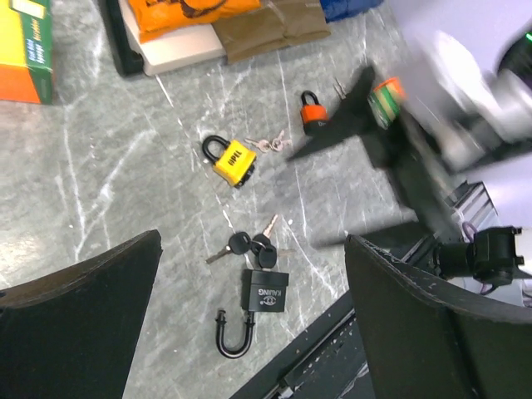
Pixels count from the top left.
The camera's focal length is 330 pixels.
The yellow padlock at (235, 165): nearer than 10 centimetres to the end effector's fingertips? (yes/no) no
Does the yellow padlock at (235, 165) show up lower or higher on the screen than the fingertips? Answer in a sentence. In the photo, the yellow padlock at (235, 165) appears higher than the fingertips.
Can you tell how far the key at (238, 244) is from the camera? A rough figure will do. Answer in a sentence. Judging by eye, the key at (238, 244) is 40 centimetres from the camera.
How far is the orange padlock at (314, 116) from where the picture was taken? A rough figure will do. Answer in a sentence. The orange padlock at (314, 116) has a depth from the camera of 49 centimetres.
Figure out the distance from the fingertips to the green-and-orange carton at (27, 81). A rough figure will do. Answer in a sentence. The Euclidean distance from the gripper fingertips to the green-and-orange carton is 27 centimetres.
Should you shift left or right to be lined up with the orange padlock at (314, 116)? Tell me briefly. The orange padlock at (314, 116) lies to the gripper's right.
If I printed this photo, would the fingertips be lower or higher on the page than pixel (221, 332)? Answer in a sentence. The fingertips are higher in the photo.
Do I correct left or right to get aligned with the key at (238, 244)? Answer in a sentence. To grasp the key at (238, 244), the jaws have to slide left.
